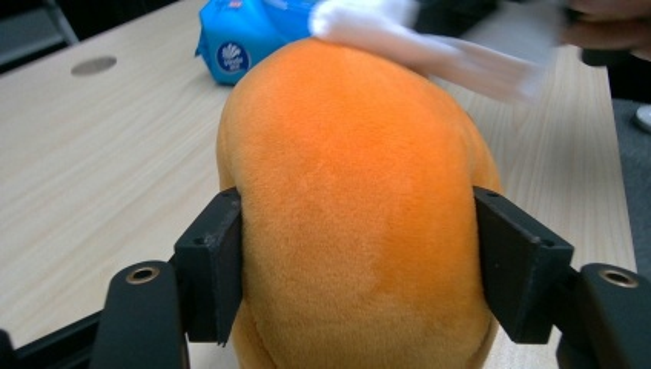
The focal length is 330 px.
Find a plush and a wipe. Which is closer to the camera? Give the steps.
Plush: pixel (361, 177), depth ≈ 7.9 cm
Wipe: pixel (399, 34), depth ≈ 11.2 cm
Compare the depths: 7.9 < 11.2
Closer to the camera: plush
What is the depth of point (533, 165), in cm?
22.9
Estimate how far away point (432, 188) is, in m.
0.081
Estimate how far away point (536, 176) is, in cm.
22.2
